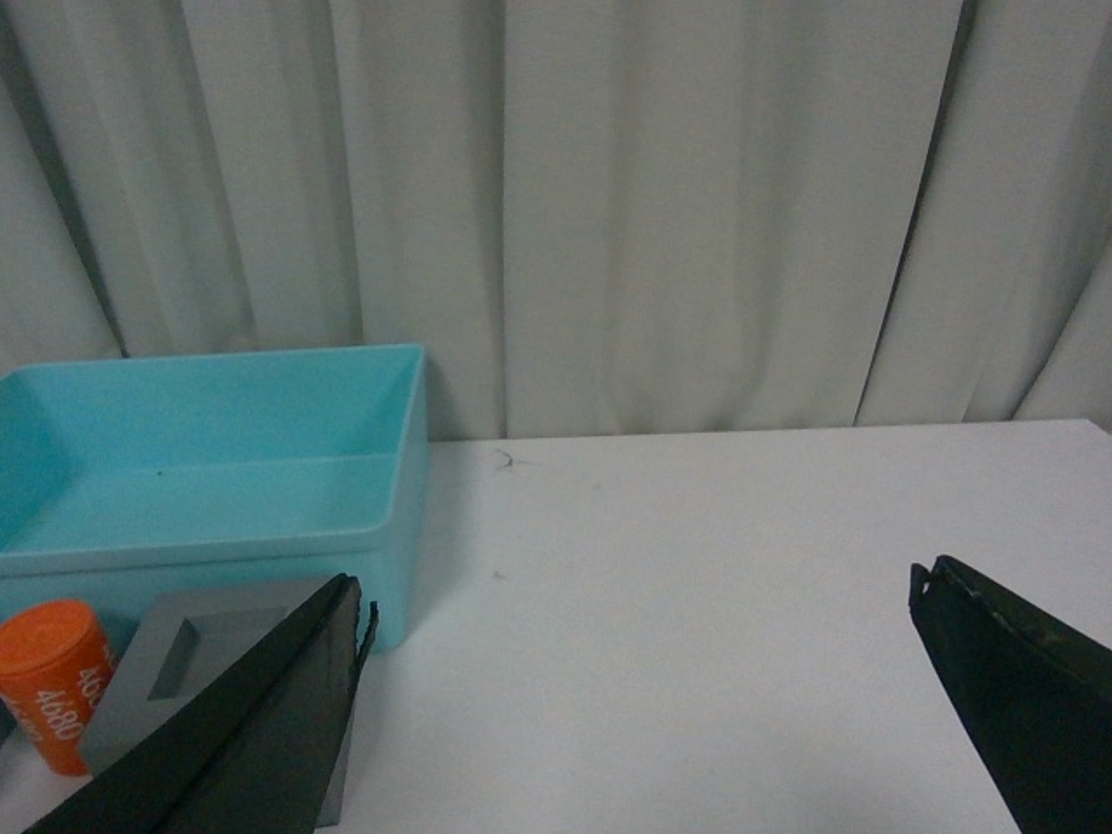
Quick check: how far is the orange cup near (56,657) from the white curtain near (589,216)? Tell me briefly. Approximately 41.1 centimetres.
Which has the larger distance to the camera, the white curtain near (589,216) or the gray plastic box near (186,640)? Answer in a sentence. I'd go with the white curtain.
